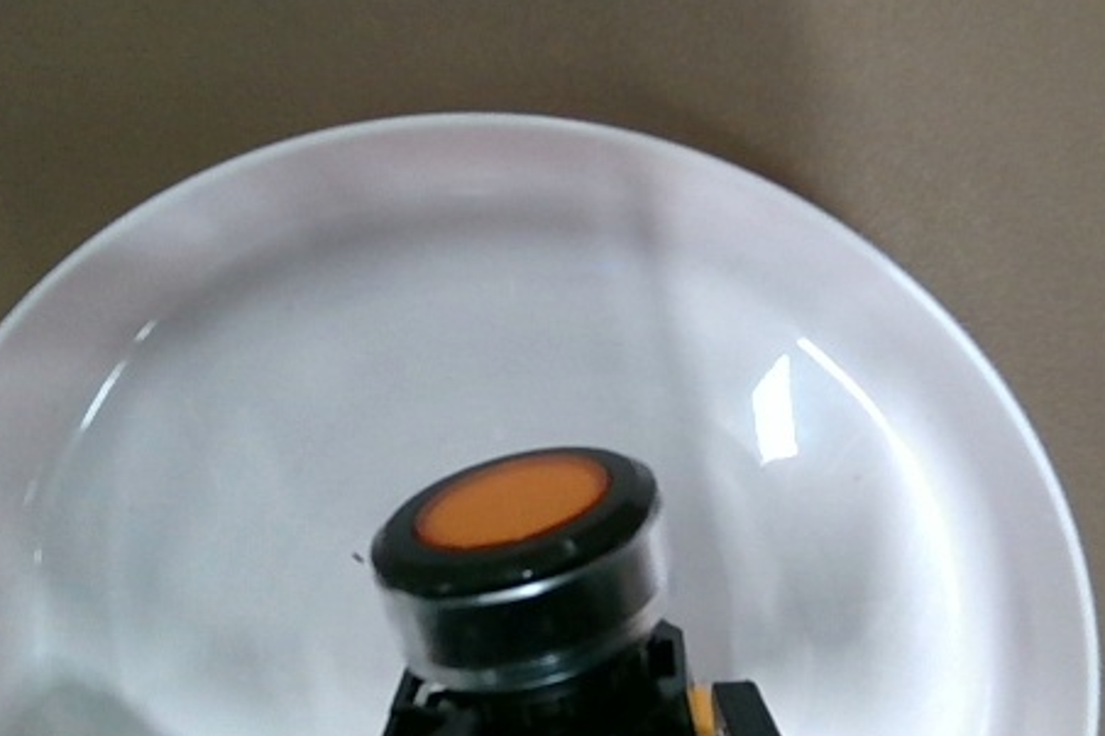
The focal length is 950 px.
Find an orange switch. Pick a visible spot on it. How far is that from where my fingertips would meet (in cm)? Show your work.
Where the fingertips would meet: at (610, 727), depth ≈ 16.4 cm
Orange switch: at (526, 585), depth ≈ 10.5 cm
Ahead = object depth - fingertip depth = 10.5 - 16.4 = -5.9 cm
Right of the fingertips ≈ -0.5 cm
Down from the fingertips ≈ -3.7 cm
Straight-line distance = √(ahead² + right² + down²) = √((-5.9)² + (-0.5)² + (-3.7)²) = 7.0 cm
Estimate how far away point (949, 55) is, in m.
0.145
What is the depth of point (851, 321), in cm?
14.3
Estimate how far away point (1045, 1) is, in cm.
14.4
